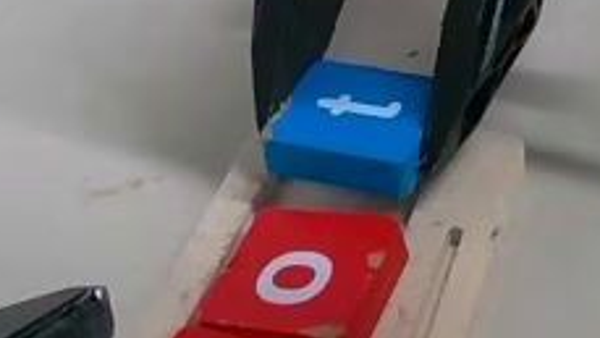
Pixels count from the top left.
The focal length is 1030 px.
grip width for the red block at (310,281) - 3.1 centimetres
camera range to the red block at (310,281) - 19.0 centimetres
